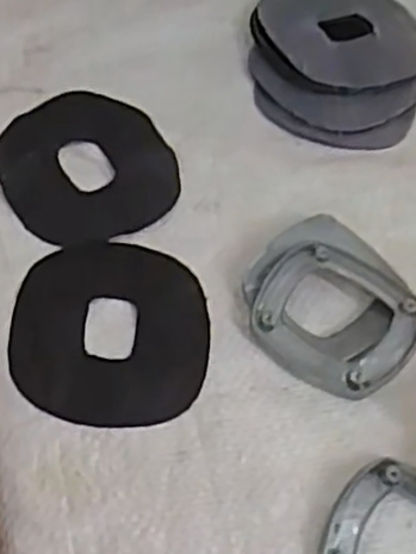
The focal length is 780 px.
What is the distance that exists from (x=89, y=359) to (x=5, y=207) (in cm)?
8.3

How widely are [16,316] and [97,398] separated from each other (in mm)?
50

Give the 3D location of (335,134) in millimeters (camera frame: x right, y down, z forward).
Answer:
(59, -67, 384)

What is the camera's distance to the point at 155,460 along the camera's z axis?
0.923 ft

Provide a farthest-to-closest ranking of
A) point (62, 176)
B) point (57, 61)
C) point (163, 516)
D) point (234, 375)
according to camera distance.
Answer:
1. point (57, 61)
2. point (62, 176)
3. point (234, 375)
4. point (163, 516)

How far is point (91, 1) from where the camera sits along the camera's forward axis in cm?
42.1

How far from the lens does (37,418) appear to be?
282mm

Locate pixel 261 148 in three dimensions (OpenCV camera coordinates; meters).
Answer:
(0.024, -0.060, 0.377)

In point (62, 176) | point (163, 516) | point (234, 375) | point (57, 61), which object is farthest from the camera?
point (57, 61)

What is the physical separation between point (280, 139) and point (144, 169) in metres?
0.07

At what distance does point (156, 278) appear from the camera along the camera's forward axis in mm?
322

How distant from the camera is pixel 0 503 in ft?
0.87

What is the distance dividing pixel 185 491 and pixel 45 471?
0.167 feet

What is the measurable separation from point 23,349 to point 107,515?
0.07m

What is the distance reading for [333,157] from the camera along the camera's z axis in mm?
376

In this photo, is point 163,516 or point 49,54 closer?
point 163,516

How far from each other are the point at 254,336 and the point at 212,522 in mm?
77

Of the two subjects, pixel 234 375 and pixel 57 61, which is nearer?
pixel 234 375

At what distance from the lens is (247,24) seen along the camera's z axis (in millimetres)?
421

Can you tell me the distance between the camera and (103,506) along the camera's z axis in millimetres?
267

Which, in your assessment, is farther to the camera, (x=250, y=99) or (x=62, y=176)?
(x=250, y=99)

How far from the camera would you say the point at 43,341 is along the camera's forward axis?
29.9 centimetres

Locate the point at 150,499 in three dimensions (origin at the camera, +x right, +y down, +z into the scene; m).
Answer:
(-0.020, 0.080, 0.272)
